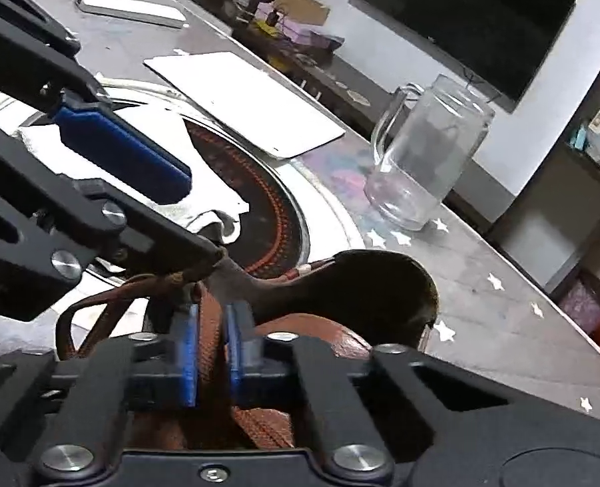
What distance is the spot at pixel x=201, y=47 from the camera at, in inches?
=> 23.2
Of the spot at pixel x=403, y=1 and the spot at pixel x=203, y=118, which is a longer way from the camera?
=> spot at pixel x=403, y=1
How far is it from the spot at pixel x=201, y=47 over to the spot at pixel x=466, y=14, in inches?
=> 75.3
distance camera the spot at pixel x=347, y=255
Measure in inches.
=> 9.3
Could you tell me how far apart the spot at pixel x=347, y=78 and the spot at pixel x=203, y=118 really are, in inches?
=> 77.4
